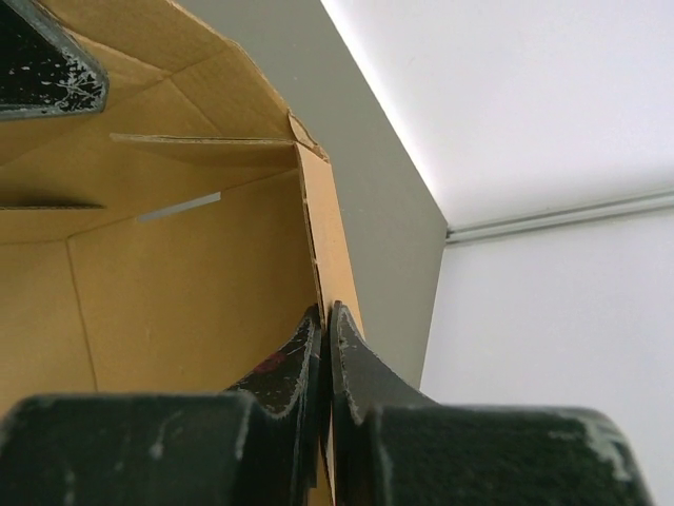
Point (364, 290) lies at roughly 20.2 in from the camera.
Going straight from point (198, 462) to point (382, 17) covers 24.5 in.
As the crow flies, point (595, 127) to point (64, 73) is 26.3 in.
The range from the camera to point (64, 73) is 4.4 in.
The camera sees point (198, 462) at a depth of 1.2 in.
